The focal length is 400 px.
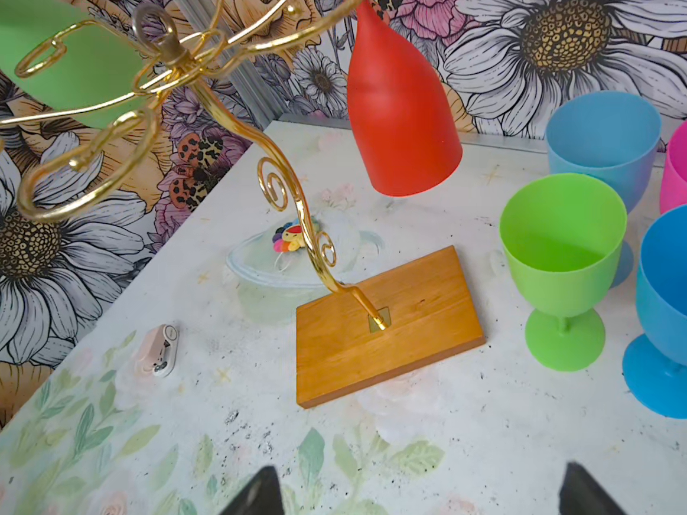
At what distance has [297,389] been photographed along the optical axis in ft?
1.489

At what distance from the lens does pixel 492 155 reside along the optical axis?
53.8 centimetres

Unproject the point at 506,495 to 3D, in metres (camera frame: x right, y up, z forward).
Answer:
(0.140, -0.190, 0.316)

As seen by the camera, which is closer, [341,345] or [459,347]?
[459,347]

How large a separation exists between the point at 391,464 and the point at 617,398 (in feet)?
0.711

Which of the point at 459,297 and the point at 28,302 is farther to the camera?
the point at 28,302

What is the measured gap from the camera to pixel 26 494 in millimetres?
589

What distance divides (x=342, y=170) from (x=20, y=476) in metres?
0.584

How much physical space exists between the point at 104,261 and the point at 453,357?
64.9 cm

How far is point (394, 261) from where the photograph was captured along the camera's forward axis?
1.688ft

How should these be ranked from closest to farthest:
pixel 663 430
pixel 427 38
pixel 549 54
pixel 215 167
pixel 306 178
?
pixel 663 430
pixel 549 54
pixel 427 38
pixel 306 178
pixel 215 167

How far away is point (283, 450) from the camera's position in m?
0.444

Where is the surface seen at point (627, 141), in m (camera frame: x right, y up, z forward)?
(0.240, 0.092, 0.296)

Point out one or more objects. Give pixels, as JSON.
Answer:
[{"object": "thin gold wire rack scrolls", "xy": [162, 45]}]

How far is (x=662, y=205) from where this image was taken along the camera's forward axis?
257mm

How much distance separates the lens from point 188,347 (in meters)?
0.603

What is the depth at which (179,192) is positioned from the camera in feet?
2.773

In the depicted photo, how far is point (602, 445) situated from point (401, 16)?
532 mm
